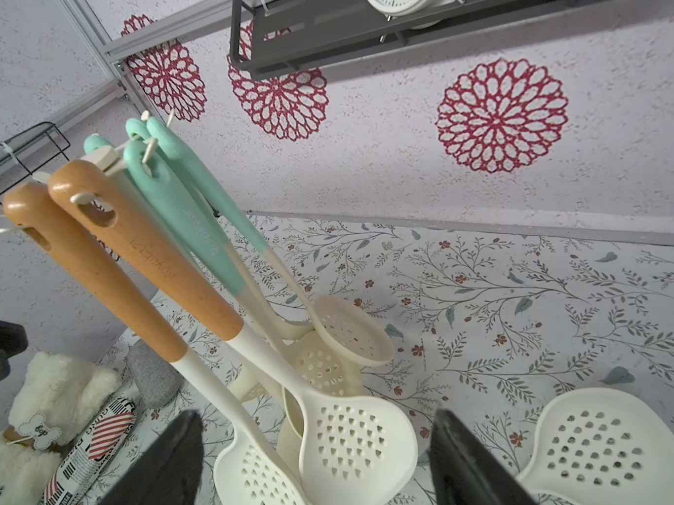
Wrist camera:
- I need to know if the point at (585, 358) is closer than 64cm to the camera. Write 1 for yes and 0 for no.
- 1
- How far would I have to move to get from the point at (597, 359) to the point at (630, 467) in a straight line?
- 11.2cm
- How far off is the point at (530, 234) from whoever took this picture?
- 56.8cm
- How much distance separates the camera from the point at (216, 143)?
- 77.6cm
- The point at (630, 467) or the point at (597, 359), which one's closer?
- The point at (630, 467)
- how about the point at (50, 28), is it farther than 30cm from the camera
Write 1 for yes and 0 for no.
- 1
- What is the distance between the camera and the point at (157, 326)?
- 19.7cm
